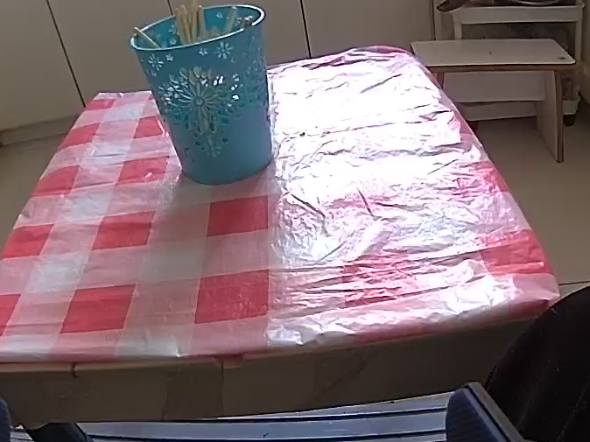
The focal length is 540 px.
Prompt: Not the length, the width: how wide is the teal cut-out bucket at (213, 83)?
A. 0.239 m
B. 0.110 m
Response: B

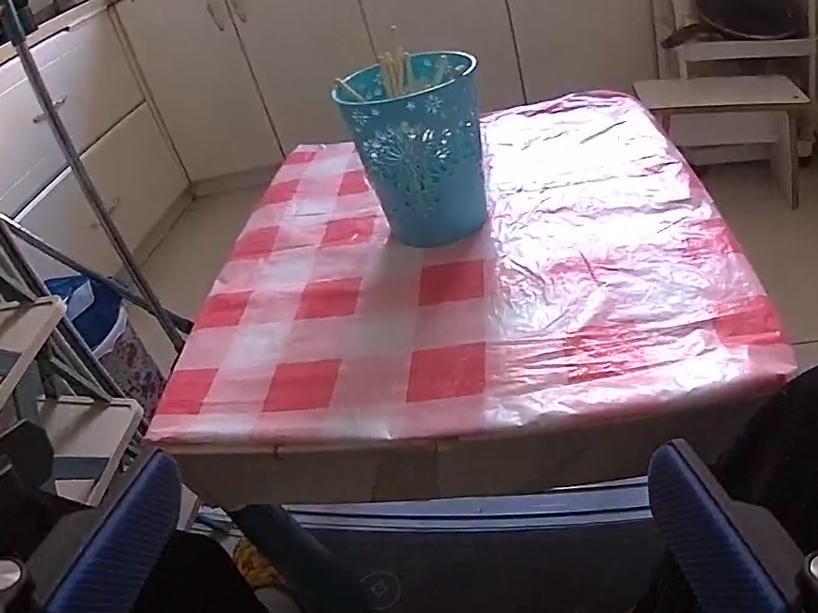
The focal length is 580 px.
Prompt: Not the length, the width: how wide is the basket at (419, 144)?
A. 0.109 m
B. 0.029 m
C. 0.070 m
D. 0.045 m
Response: A

